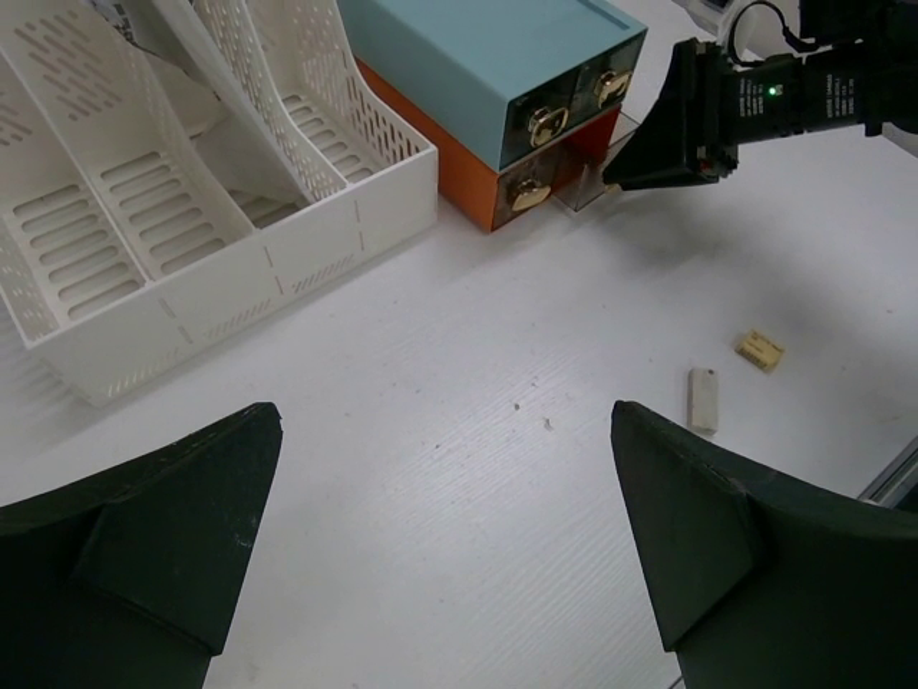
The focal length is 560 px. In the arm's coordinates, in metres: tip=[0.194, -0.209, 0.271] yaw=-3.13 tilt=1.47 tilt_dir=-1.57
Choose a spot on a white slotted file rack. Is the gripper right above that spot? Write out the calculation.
White slotted file rack: pixel (106, 316)
Where the gripper would land: (436, 594)
Gap right in the picture ≈ -0.220 m
Gap up in the picture ≈ 0.154 m
Picture right, in the arm's axes = (cos(yaw), sin(yaw)) = (cos(-3.13), sin(-3.13)) = (-1.000, -0.012)
Picture up, in the arm's axes = (-sin(yaw), cos(yaw)) = (0.012, -1.000)
Move = gap right * picture right + gap up * picture up = -0.220 * (-1.000, -0.012) + 0.154 * (0.012, -1.000) = (0.222, -0.151) m
Goal = tip + move = (0.194, -0.209) + (0.222, -0.151) = (0.416, -0.360) m
Length of the move = sqrt(0.222^2 + (-0.151)^2) = 0.268 m
Lined up (within 0.02 m)? 0.268 >= 0.02, so no
